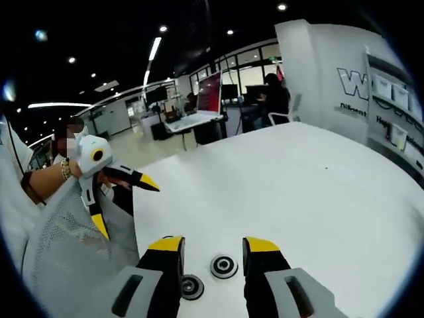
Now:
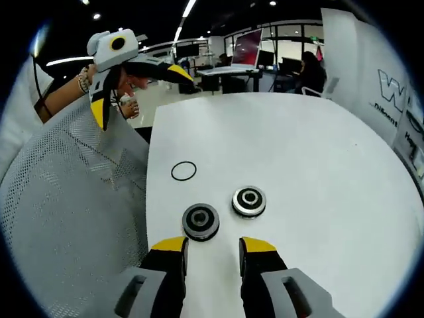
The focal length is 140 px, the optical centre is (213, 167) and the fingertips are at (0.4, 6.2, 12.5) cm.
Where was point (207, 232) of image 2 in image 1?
[195, 294]
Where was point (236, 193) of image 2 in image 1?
[213, 262]
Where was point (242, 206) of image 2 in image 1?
[219, 272]
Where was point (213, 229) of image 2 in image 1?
[199, 292]
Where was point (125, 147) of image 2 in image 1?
[112, 221]
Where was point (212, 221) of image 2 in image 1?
[198, 287]
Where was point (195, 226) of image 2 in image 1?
[185, 292]
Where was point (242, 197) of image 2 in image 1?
[217, 265]
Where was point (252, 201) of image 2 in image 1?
[226, 267]
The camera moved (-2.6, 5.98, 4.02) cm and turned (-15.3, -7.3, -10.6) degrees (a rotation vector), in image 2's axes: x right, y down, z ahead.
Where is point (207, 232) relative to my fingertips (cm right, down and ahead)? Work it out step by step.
In image 1: (195, 294)
Lens distortion: too large to triangulate
Estimated depth ≈ 13.5 cm
Right of the camera ≈ -0.6 cm
Down from the camera ≈ 6.7 cm
From the fingertips = (right, down, depth) - fingertips = (-0.6, 6.7, 13.5) - (0.4, 6.2, 12.5) = (-1.0, 0.5, 1.0) cm
Between the fingers? maybe
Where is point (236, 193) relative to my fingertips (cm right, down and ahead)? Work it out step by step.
In image 1: (213, 262)
Lens distortion: too large to triangulate
Estimated depth ≈ 16.9 cm
Right of the camera = (x - centre x) × depth / focal length = (236 - 213) × 16.9 / 140 = 2.8 cm
Down from the camera = (y - centre y) × depth / focal length = (193 - 167) × 16.9 / 140 = 3.1 cm
From the fingertips = (right, down, depth) - fingertips = (2.8, 3.1, 16.9) - (0.4, 6.2, 12.5) = (2.4, -3.1, 4.4) cm
Between the fingers? no
